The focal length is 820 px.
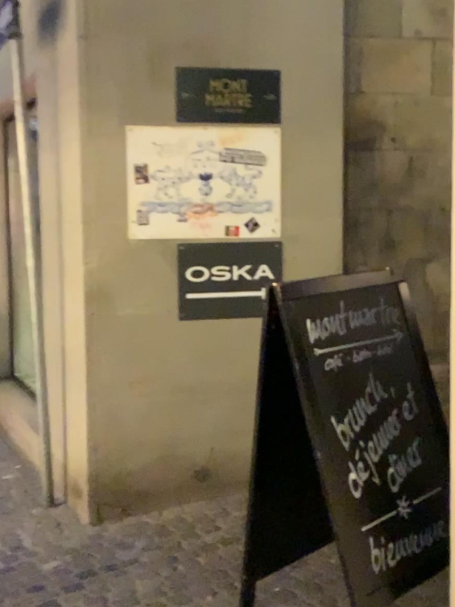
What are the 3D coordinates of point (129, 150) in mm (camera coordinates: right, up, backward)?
(-493, 766, -4058)

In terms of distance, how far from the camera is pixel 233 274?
4235 millimetres

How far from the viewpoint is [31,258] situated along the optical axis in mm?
4867

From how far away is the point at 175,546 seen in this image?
3705 mm

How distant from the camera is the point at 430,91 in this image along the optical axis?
4486mm

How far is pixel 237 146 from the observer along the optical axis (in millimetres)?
4178

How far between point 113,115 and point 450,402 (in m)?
2.39

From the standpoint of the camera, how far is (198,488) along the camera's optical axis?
4.35m

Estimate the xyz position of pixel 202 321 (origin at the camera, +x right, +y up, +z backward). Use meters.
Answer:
(-0.13, -0.09, -4.23)

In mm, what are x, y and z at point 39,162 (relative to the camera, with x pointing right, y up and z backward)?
(-1008, 760, -4362)

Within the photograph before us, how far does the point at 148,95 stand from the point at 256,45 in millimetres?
625

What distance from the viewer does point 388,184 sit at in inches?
176

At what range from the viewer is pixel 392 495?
2595 millimetres

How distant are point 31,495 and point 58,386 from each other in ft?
2.32

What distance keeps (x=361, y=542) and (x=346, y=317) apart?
687 mm

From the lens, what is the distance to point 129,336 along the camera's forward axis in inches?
164
